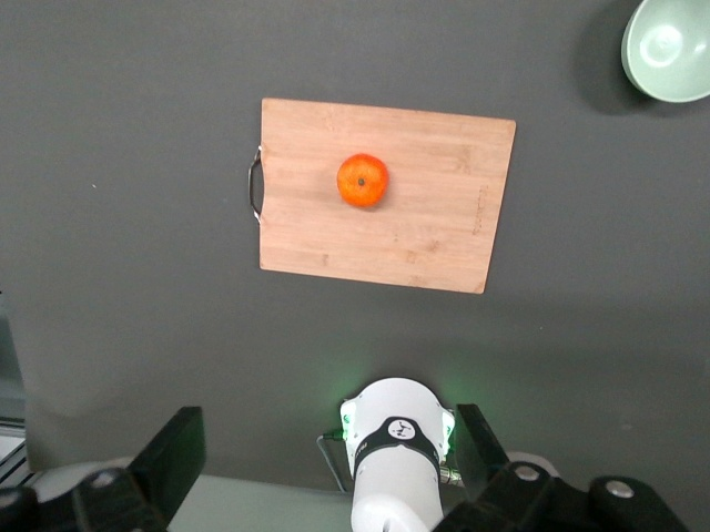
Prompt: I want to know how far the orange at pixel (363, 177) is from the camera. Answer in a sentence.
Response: From the viewpoint of this photo, the orange at pixel (363, 177) is 20.7 in away.

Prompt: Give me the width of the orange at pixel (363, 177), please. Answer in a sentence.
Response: Measured across, the orange at pixel (363, 177) comes to 2.4 in.

